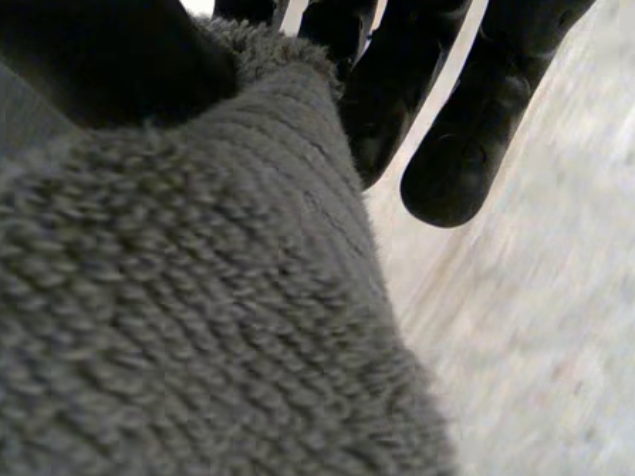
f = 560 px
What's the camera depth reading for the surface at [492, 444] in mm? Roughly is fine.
528mm

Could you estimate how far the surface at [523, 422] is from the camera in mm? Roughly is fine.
525mm

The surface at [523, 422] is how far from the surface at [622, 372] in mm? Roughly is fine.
95mm

